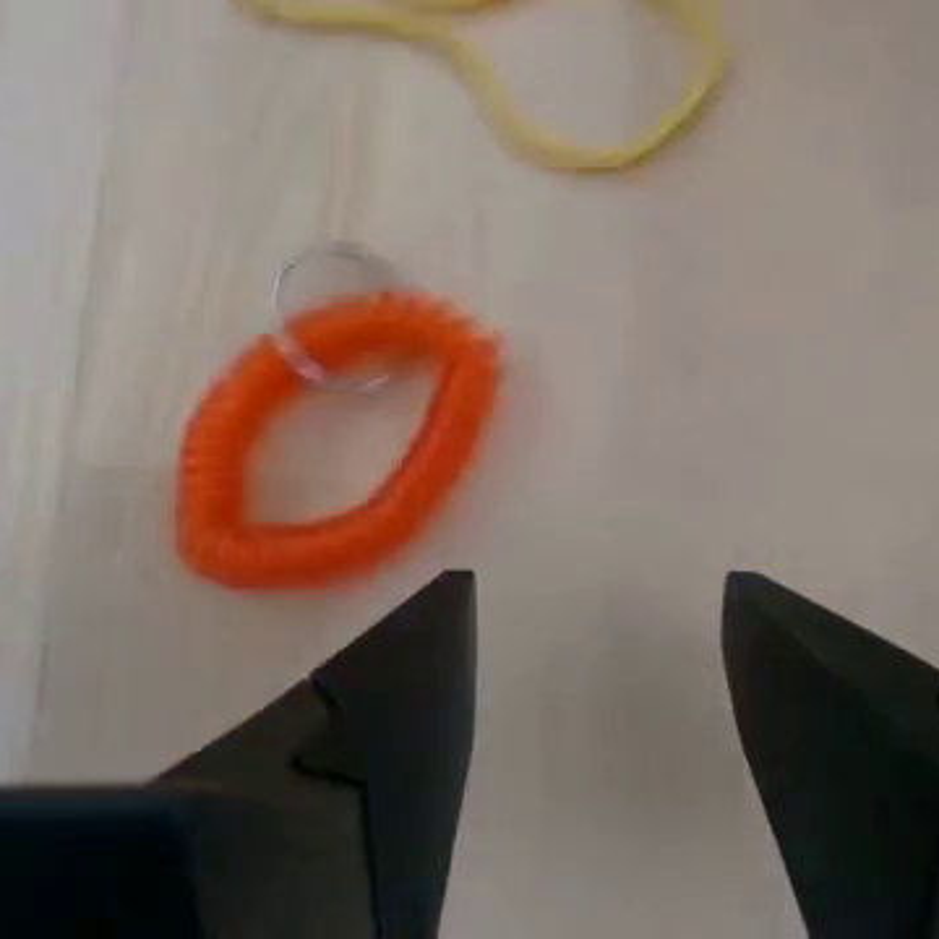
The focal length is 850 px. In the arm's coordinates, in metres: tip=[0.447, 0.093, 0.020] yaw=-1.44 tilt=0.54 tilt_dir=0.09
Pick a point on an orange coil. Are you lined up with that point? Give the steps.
Orange coil: at (335, 436)
Where the gripper would land: (590, 613)
Error right in the image ≈ -0.044 m
Error up in the image ≈ 0.029 m
Image right, in the arm's axes = (cos(yaw), sin(yaw)) = (cos(-1.44), sin(-1.44)) = (0.130, -0.991)
Image up, in the arm's axes = (-sin(yaw), cos(yaw)) = (0.991, 0.130)
Move = error right × image right + error up × image up = -0.044 × (0.130, -0.991) + 0.029 × (0.991, 0.130) = (0.023, 0.047) m
Target = tip + move = (0.447, 0.093) + (0.023, 0.047) = (0.470, 0.140) m
Length of the move = √(0.023² + 0.047²) = 0.052 m
Lined up (within 0.02 m)? 0.052 ≥ 0.02, so no
